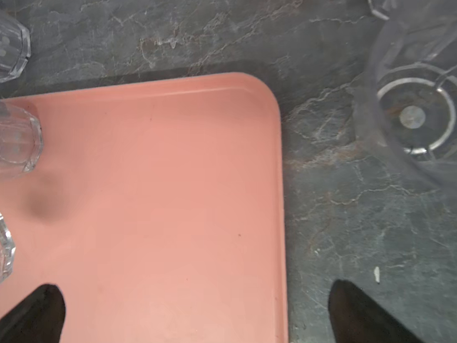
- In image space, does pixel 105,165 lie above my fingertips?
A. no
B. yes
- B.
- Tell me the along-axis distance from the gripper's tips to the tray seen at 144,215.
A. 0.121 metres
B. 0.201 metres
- A.
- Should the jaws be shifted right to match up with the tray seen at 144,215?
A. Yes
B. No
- B.
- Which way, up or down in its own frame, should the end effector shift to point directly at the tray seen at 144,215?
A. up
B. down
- B.
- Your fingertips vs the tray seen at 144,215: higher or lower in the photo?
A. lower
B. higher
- A.
